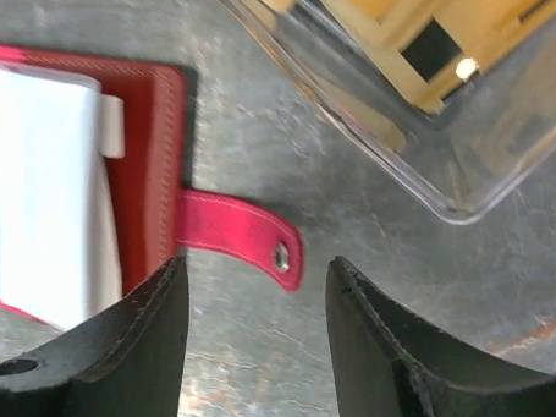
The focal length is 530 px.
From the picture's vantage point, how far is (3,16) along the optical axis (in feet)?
0.590

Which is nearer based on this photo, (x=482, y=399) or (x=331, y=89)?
(x=482, y=399)

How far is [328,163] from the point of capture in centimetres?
17.3

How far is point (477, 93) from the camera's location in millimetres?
157

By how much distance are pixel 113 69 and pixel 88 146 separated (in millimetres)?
27

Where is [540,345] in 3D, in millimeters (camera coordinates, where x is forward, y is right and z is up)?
(177, 87, -45)

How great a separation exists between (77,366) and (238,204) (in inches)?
4.38

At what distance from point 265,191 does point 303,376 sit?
7.2cm

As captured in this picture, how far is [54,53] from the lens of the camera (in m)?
0.179

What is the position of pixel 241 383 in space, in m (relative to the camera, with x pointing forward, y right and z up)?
(0.205, -0.014, -0.068)

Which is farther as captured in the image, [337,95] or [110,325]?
[337,95]

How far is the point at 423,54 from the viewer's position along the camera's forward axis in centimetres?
15.1

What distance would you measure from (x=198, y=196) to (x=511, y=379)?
0.133m

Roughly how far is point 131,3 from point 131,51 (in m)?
0.015

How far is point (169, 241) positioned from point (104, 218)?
0.025 meters

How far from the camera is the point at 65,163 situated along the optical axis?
181mm

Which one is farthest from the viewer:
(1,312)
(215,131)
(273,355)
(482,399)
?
(1,312)

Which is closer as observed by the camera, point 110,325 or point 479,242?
point 110,325

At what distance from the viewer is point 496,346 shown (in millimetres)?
180

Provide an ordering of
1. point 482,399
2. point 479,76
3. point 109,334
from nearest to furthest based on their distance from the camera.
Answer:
point 482,399 < point 109,334 < point 479,76

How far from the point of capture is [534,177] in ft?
0.532

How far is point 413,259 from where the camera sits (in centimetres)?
17.7

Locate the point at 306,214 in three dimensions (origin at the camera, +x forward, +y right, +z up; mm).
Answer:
(179, 9, -2)
